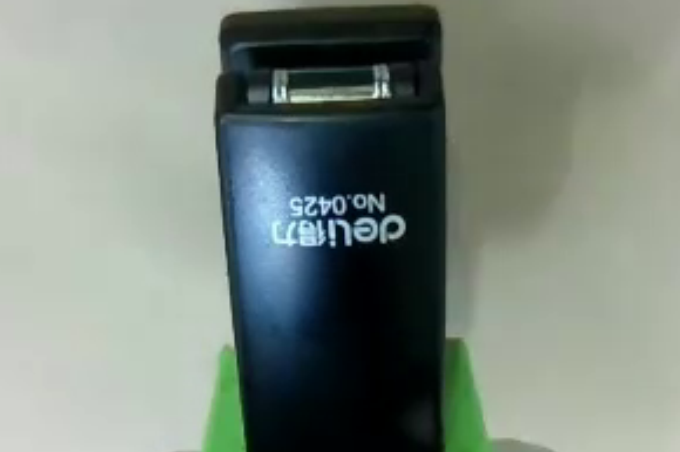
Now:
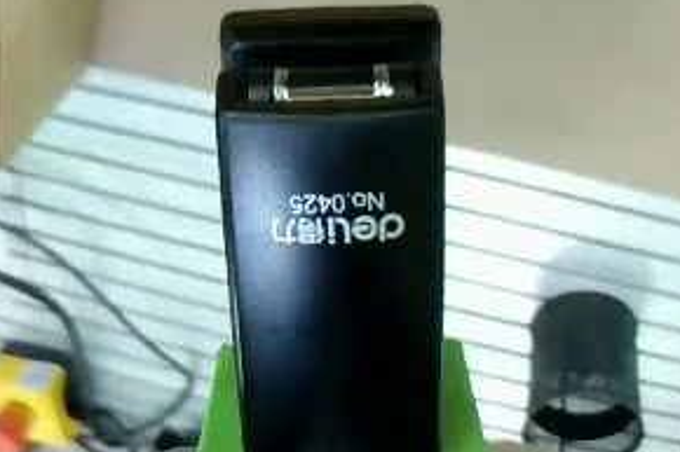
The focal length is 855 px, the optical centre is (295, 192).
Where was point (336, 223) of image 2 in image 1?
moved
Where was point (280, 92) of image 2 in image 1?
moved
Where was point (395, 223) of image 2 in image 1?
moved
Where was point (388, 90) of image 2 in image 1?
moved
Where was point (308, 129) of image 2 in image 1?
moved
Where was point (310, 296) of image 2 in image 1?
moved
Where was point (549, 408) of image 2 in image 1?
out of view
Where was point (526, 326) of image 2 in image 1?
out of view
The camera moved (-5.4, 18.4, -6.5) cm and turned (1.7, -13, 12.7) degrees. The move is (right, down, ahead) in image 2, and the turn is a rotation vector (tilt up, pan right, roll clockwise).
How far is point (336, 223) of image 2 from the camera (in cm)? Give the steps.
In image 1: it moved, so can't triangulate
Depth by eye ≈ 10.9 cm
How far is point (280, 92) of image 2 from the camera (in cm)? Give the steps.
In image 1: it moved, so can't triangulate
Depth by eye ≈ 10.9 cm
